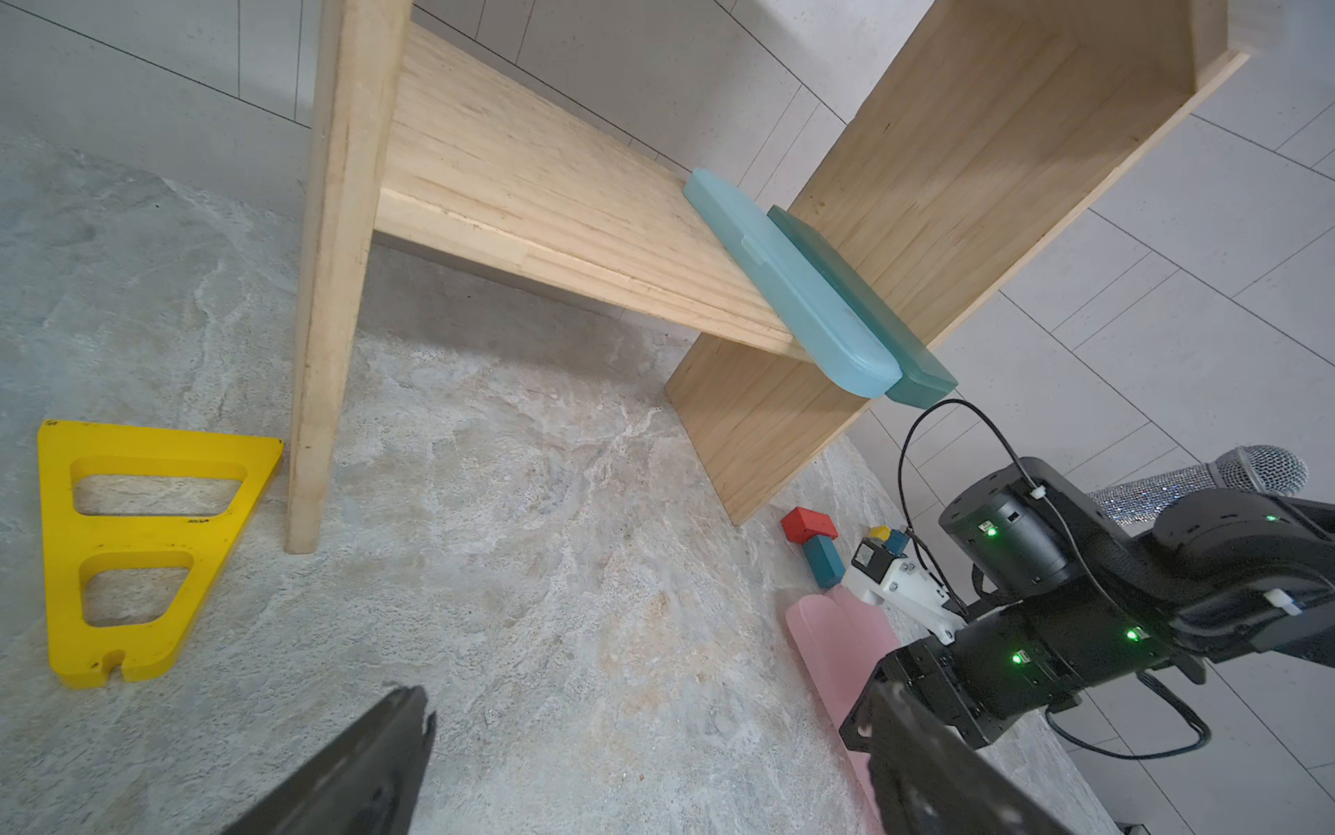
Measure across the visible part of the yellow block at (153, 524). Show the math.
Physical size ~ 12.4 cm
Edge pixels: (141, 679), (161, 428)
Size in the image = sqrt((161 - 141)**2 + (679 - 428)**2) = 252 px
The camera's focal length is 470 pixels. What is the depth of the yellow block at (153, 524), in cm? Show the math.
Depth = focal length * physical size / size in the image = 470 * 12.4 / 252 = 23.1 cm
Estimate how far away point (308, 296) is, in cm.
17.4
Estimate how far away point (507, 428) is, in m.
0.407
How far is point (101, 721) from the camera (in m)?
0.192
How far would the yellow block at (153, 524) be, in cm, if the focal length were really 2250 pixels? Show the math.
Depth = focal length * physical size / size in the image = 2250 * 12.4 / 252 = 110.7 cm
